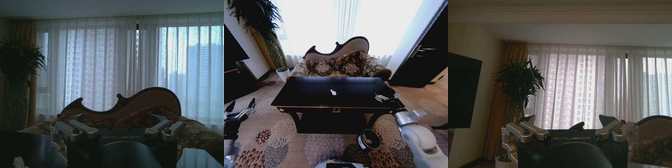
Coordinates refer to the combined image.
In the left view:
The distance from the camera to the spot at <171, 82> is 236 cm.
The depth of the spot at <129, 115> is 164 cm.
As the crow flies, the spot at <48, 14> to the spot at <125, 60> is 154 cm.
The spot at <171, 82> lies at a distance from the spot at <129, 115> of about 118 cm.
